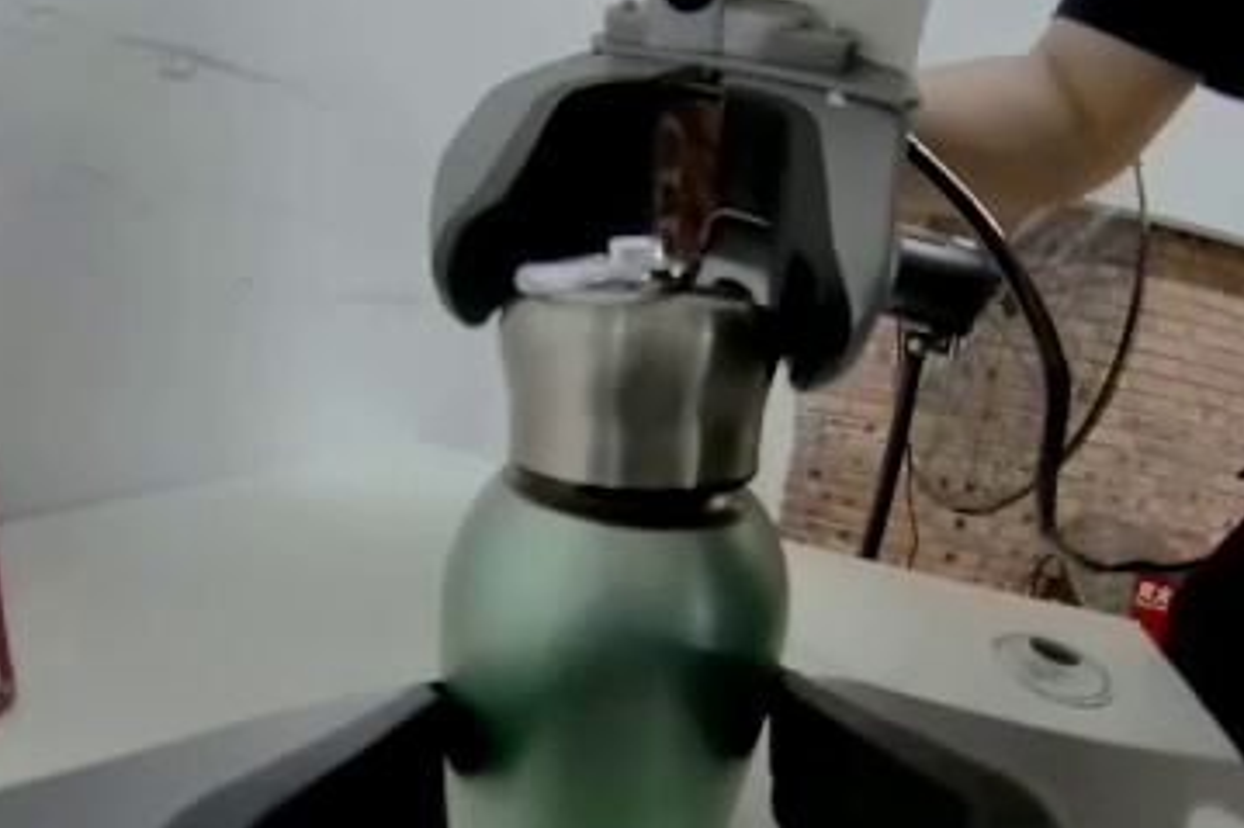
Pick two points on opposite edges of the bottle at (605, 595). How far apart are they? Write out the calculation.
Real size ≈ 6.9 cm
Edges: (449, 571), (785, 623)
Size in pixels = √((785 − 449)² + (623 − 571)²) = 340 px
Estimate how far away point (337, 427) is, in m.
0.420
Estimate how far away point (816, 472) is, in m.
1.652
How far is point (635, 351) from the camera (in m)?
0.088
